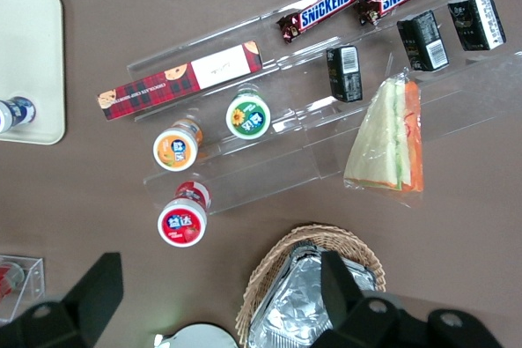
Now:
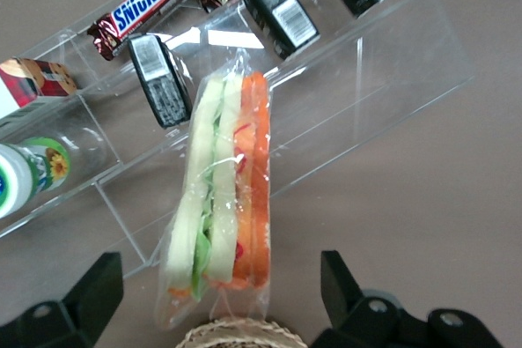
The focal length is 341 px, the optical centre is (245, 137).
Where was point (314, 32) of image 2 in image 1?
[446, 62]
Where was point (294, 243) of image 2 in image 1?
hidden
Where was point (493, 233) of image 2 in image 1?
[505, 200]
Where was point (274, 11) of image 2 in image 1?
[427, 46]
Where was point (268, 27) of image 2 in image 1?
[418, 52]
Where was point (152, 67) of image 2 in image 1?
[349, 66]
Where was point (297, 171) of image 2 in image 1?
hidden
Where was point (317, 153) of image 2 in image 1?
hidden
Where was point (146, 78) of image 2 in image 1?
[344, 72]
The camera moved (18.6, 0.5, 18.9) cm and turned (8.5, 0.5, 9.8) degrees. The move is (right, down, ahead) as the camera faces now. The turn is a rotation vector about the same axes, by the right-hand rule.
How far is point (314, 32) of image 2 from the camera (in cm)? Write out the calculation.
Match in image 1: (446, 62)
Lens distortion: small
Corrected for the turn = (446, 62) rotated by (-8.5, -0.5, -9.8) degrees = (426, 82)
Shift in x = 426 - 314 = 112 px
Pixels from centre = 426 - 245 = 181 px
Depth = (focal length * move right - pixels from centre * move ahead) / shift = (341 * 18.6 - 181 * 18.9) / 112 = (6342.6 - 3420.9) / 112 = 2921.7 / 112 = 26.1 cm
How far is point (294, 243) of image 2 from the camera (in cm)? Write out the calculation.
Match in image 1: hidden, so can't triangulate
Estimated depth ~ 41.4 cm
